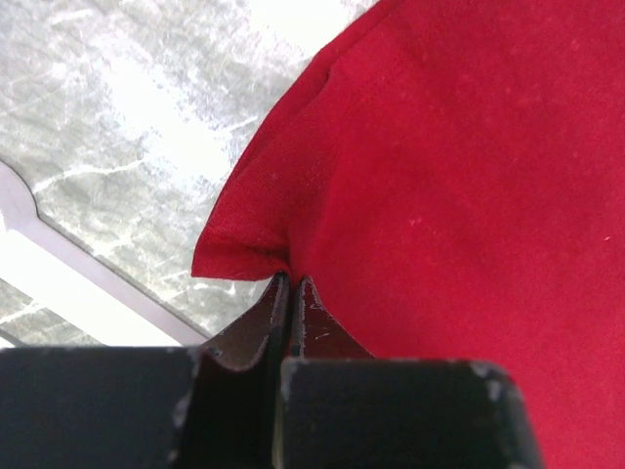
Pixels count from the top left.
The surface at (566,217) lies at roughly 0.216 m from the camera.
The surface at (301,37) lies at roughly 0.183 m from the camera.
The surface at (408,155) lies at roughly 0.198 m from the camera.
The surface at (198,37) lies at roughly 0.180 m from the camera.
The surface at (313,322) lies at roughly 0.095 m from the camera.
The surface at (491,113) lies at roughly 0.192 m from the camera.
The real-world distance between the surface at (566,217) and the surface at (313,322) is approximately 0.192 m.
